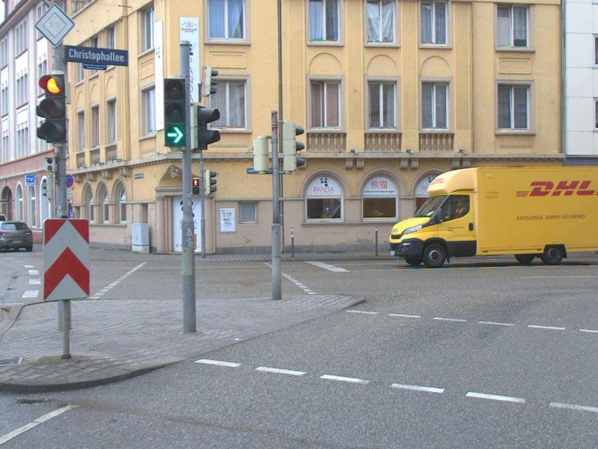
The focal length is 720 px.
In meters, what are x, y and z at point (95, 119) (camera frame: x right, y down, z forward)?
(-9.96, -4.89, 35.09)

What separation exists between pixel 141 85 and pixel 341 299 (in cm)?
2029

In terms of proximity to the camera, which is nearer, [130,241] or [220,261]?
[220,261]

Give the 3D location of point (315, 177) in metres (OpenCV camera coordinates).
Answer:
(0.68, -1.79, 28.97)

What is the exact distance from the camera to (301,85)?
28223 millimetres

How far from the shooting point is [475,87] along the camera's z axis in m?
29.5

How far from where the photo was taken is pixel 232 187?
28171 mm

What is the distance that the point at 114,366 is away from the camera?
697 centimetres

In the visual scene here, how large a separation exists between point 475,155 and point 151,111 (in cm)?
1346

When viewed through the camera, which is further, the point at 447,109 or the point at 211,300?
the point at 447,109

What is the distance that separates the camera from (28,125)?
46.2 meters

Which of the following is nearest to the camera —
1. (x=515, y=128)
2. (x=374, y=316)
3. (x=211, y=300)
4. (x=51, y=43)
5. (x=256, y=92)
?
(x=51, y=43)

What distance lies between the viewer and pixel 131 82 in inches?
1220

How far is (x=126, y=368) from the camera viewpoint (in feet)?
23.1

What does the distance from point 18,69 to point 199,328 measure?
1728 inches

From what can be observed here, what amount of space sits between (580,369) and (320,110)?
73.4ft

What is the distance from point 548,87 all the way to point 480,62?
316 centimetres

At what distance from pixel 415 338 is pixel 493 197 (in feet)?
42.2

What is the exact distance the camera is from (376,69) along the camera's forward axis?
1130 inches

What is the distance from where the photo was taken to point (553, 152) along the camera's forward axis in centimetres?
3010

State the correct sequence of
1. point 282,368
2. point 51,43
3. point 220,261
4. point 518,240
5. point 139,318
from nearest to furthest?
point 282,368 < point 51,43 < point 139,318 < point 518,240 < point 220,261

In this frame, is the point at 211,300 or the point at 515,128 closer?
the point at 211,300

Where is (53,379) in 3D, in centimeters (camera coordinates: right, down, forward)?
(-218, 132, 641)
